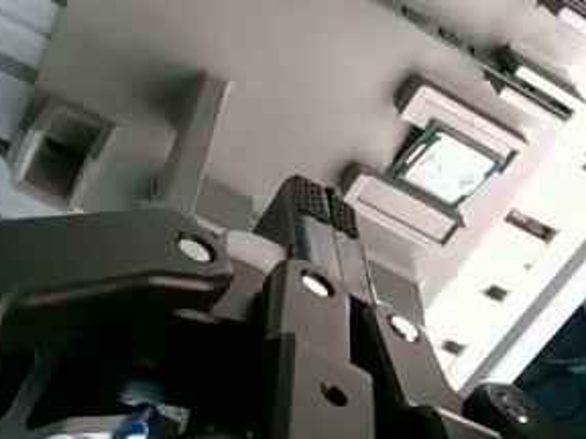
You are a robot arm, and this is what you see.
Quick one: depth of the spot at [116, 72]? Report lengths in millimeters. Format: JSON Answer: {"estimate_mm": 356}
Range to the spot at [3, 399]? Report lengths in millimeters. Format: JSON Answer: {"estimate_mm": 92}
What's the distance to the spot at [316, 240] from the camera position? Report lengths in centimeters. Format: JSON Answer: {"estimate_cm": 14.8}
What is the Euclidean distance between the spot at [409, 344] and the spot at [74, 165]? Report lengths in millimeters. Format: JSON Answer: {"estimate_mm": 264}
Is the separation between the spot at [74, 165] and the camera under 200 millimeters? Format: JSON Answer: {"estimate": false}
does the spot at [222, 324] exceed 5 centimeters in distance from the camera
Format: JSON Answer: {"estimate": true}
